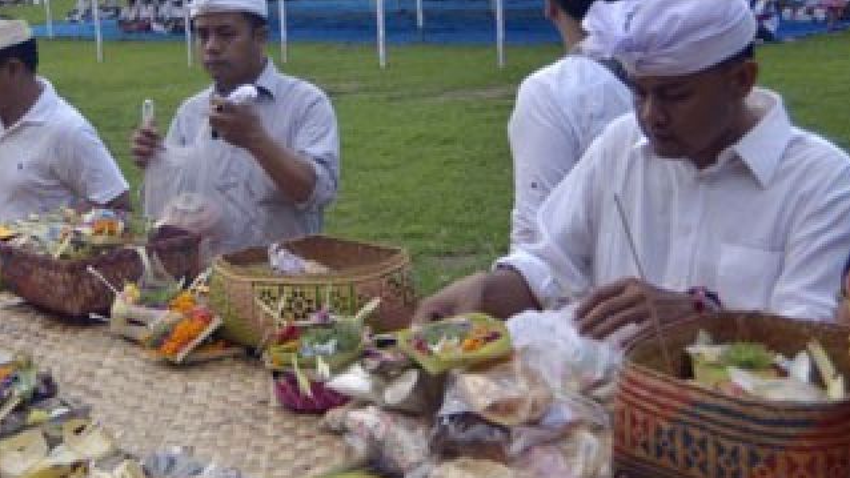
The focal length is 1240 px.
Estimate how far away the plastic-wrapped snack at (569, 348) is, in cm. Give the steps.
Edge pixels: (511, 318), (607, 392)
Real size ≈ 22.6 cm
Size in pixels = √((607 - 511)² + (392 - 318)²) = 121 px
Distance = focal length × real size / size in pixels = 1240 × 22.6 / 121 = 231.6 cm
